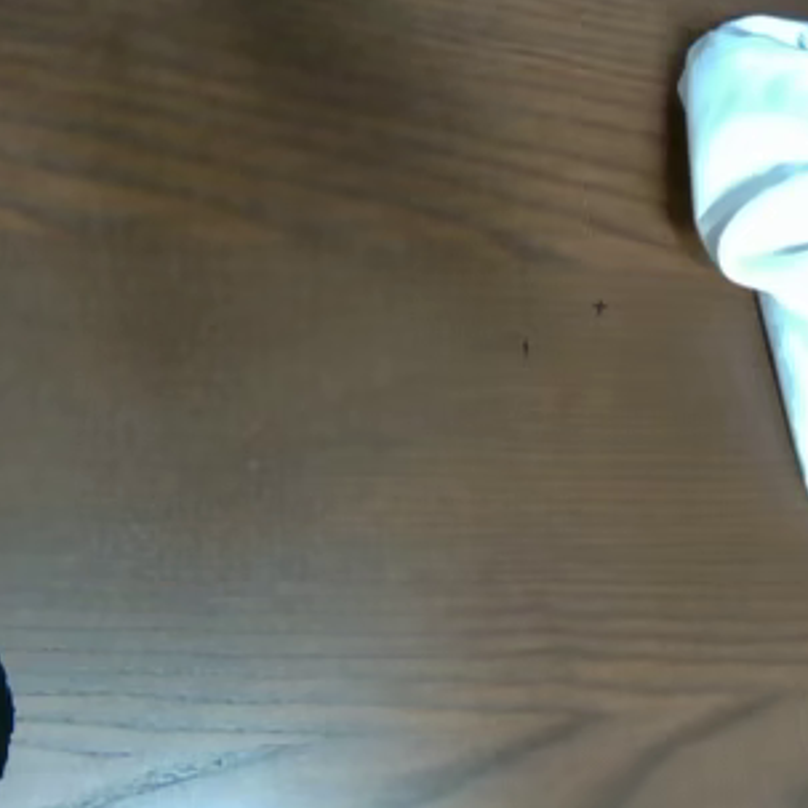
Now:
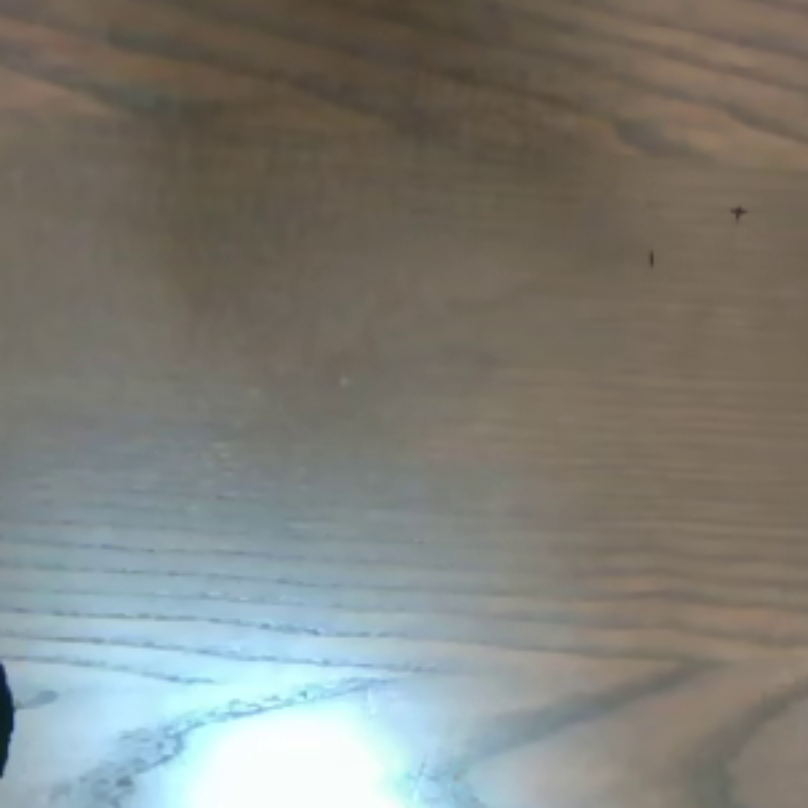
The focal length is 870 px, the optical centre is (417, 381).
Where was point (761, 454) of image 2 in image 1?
[632, 519]
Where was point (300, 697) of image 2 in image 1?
[215, 766]
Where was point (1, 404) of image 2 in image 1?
out of view
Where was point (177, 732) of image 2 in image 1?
[95, 806]
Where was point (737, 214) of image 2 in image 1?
[598, 308]
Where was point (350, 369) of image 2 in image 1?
[258, 453]
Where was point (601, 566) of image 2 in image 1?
[494, 627]
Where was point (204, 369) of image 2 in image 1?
[122, 457]
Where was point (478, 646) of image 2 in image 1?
[383, 708]
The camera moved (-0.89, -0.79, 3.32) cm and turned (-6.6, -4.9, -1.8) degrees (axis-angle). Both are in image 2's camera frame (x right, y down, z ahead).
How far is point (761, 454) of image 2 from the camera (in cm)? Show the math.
Match in image 1: (632, 519)
Lens distortion: small
Corrected for the turn = (632, 519) rotated by (6.6, 4.9, 1.8) degrees = (707, 428)
Disparity in x = 707 − 761 = -54 px
Pixels from centre = 707 − 417 = 290 px
Depth = (focal length × move right − pixels from centre × move ahead) ÷ disparity = (870 × (-0.89) − 290 × 3.32) ÷ (-54) = (-774.3 − 962.8) ÷ (-54) = -1737.1 ÷ (-54) = 32.2 cm
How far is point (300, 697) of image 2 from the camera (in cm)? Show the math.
Match in image 1: (215, 766)
Lens distortion: small
Corrected for the turn = (215, 766) rotated by (6.6, 4.9, 1.8) degrees = (289, 641)
Disparity in y = 641 − 697 = -56 px
Pixels from centre = 641 − 381 = 260 px
Depth = (focal length × move down − pixels from centre × move ahead) ÷ disparity = (870 × (-0.79) − 260 × 3.32) ÷ (-56) = (-687.3 − 863.2) ÷ (-56) = -1550.5 ÷ (-56) = 27.7 cm
